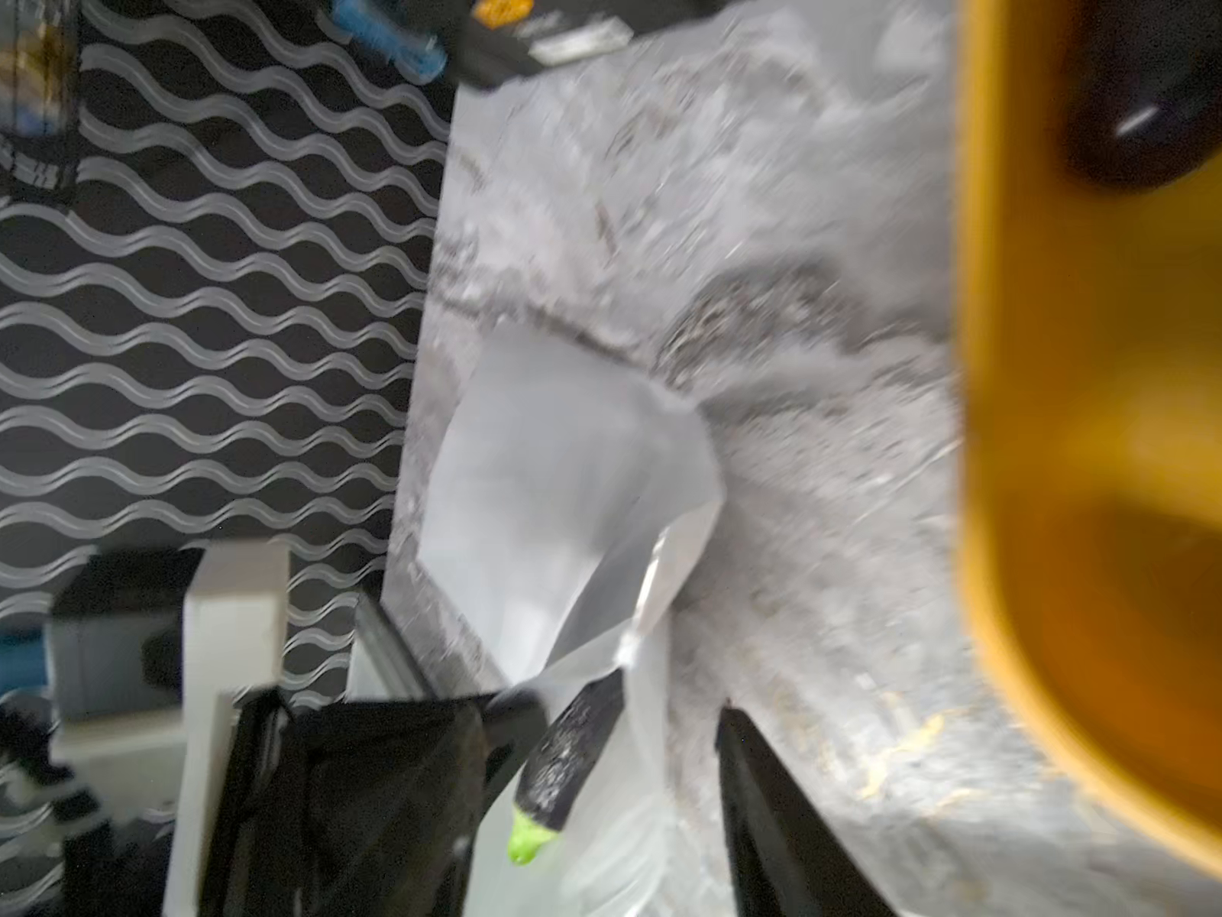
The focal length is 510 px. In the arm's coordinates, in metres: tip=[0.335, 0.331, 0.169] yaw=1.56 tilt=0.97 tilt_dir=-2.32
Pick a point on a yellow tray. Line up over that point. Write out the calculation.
Yellow tray: pixel (1158, 319)
Going straight down, the gripper lands at: (901, 626)
Error right in the picture ≈ 0.078 m
Error up in the picture ≈ 0.096 m
Picture right, in the arm's axes = (cos(yaw), sin(yaw)) = (cos(1.56), sin(1.56)) = (0.011, 1.000)
Picture up, in the arm's axes = (-sin(yaw), cos(yaw)) = (-1.000, 0.011)
Move = error right · picture right + error up · picture up = 0.078 · (0.011, 1.000) + 0.096 · (-1.000, 0.011) = (-0.095, 0.079) m
Target = tip + move = (0.335, 0.331) + (-0.095, 0.079) = (0.240, 0.410) m
Distance to move = √((-0.095)² + 0.079²) = 0.124 m
Lined up before the move (within 0.02 m)? 0.124 ≥ 0.02, so no
